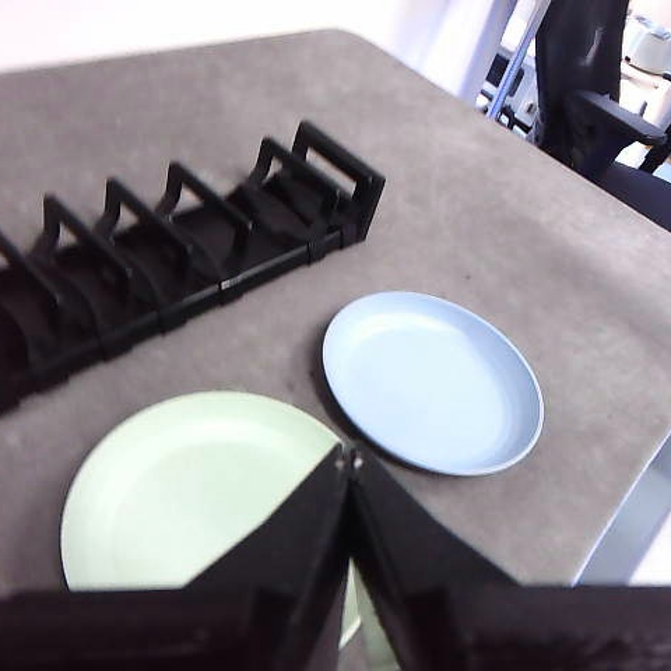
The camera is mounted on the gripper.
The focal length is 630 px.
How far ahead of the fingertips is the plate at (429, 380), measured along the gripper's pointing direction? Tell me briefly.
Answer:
Approx. 0.402m.
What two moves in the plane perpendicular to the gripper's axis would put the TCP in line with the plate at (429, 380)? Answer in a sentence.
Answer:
You'd move 0.072m right and 0.164m down.
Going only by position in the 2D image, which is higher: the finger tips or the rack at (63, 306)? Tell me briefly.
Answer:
The rack at (63, 306) is higher in the 2D image.
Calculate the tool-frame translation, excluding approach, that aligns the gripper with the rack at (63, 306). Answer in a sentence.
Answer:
Move the gripper 0.192m left and 0.059m down.
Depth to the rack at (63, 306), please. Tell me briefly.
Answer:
Roughly 0.428m.
